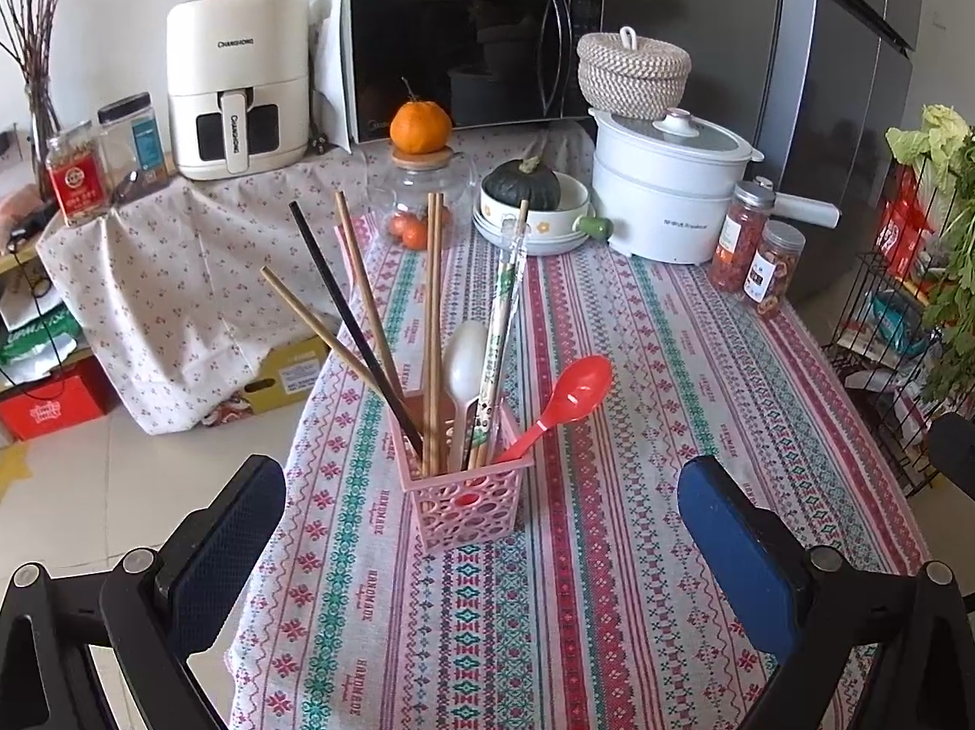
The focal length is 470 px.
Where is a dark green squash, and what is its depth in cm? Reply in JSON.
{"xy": [513, 182], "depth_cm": 60.3}
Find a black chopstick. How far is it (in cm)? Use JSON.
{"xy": [381, 382], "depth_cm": 27.1}
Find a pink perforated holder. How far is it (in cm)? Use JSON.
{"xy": [466, 507], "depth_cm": 28.7}
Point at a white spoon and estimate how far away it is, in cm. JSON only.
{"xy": [466, 344], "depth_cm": 30.3}
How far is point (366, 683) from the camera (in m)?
0.228
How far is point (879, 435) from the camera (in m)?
0.510
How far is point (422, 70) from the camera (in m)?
0.633
